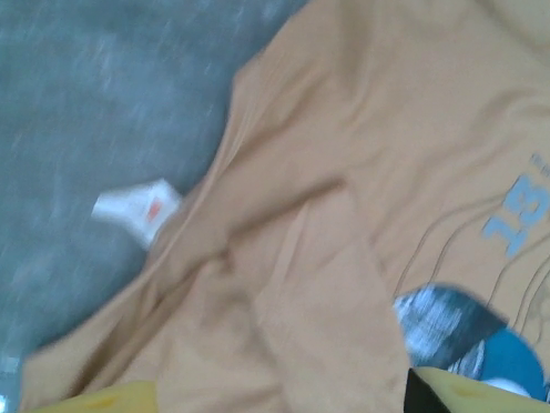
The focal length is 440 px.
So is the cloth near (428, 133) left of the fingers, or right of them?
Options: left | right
right

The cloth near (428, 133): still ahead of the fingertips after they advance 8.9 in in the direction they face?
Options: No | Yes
No

